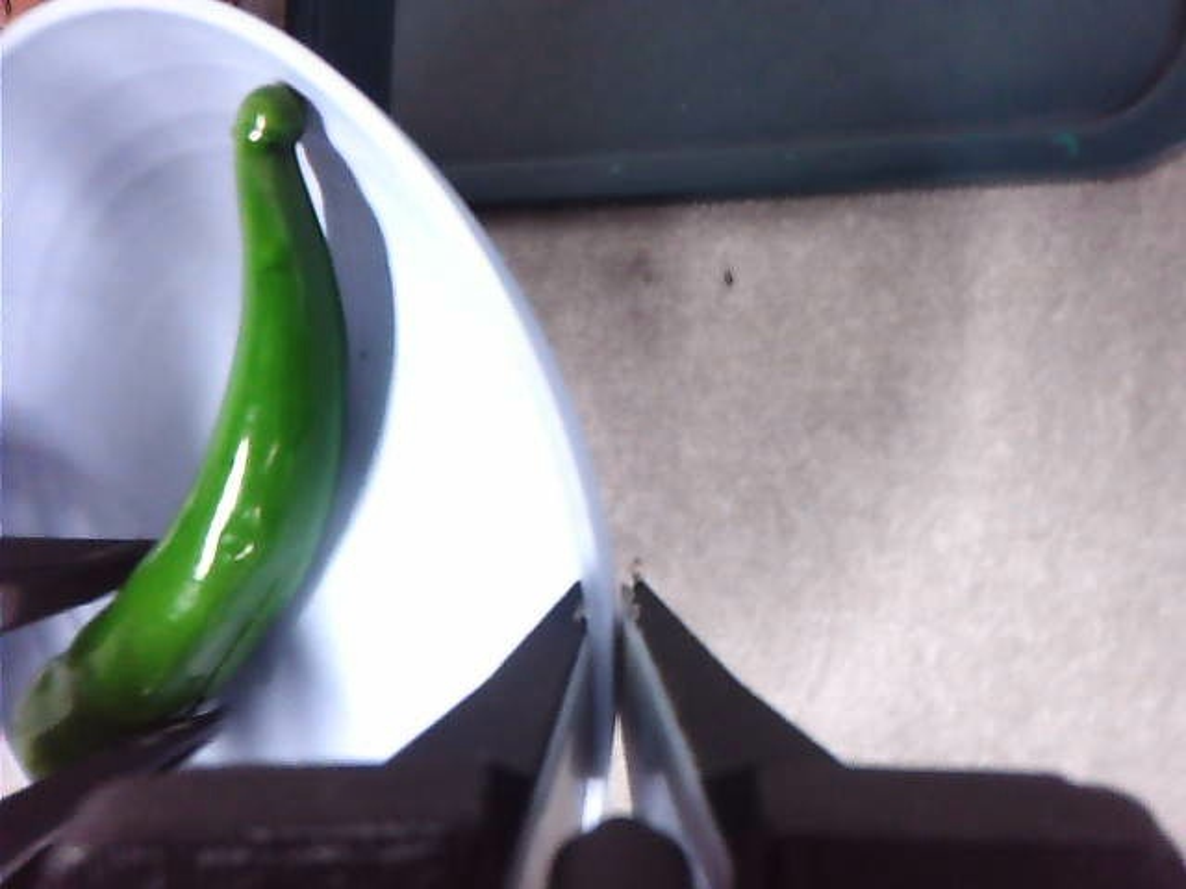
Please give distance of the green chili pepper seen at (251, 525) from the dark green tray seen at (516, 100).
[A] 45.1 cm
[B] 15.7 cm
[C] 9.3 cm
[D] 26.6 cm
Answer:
[B] 15.7 cm
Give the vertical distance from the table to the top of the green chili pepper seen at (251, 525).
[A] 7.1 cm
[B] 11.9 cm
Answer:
[B] 11.9 cm
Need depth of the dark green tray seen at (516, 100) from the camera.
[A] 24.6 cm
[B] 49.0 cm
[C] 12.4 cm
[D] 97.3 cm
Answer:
[A] 24.6 cm
